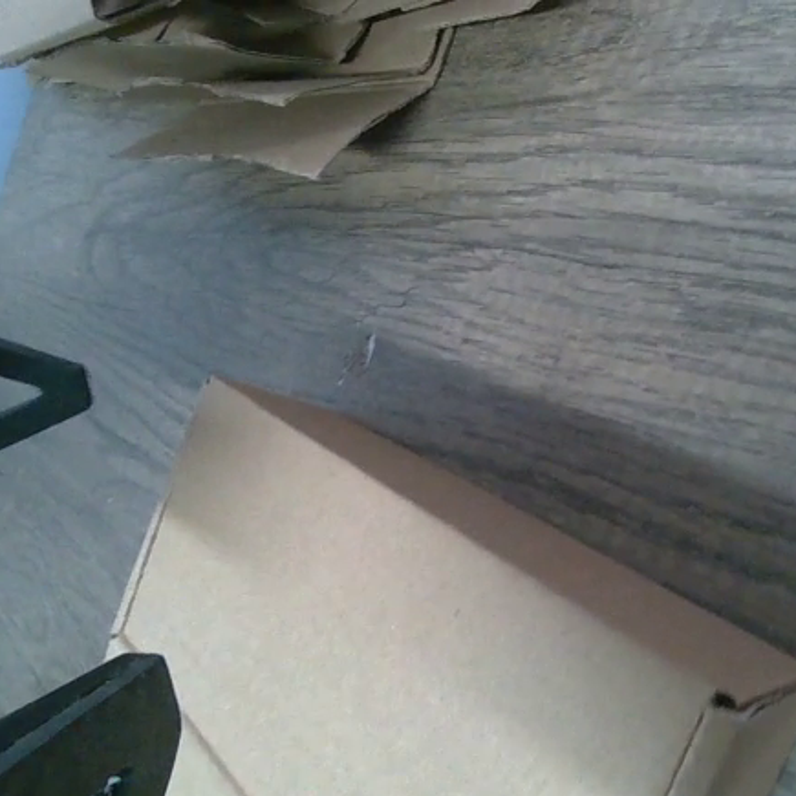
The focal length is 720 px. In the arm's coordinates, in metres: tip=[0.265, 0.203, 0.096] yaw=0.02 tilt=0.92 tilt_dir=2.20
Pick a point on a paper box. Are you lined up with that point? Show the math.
Paper box: pixel (430, 690)
Going straight down, the gripper lands at: (619, 685)
Gap right in the picture ≈ -0.043 m
Gap up in the picture ≈ -0.002 m
Picture right, in the arm's axes = (cos(yaw), sin(yaw)) = (cos(0.02), sin(0.02)) = (1.000, 0.020)
Picture up, in the arm's axes = (-sin(yaw), cos(yaw)) = (-0.020, 1.000)
Move = gap right * picture right + gap up * picture up = -0.043 * (1.000, 0.020) + (-0.002) * (-0.020, 1.000) = (-0.043, -0.003) m
Goal = tip + move = (0.265, 0.203) + (-0.043, -0.003) = (0.222, 0.200) m
Length of the move = sqrt((-0.043)^2 + (-0.003)^2) = 0.043 m
Lined up (within 0.02 m)? 0.043 >= 0.02, so no
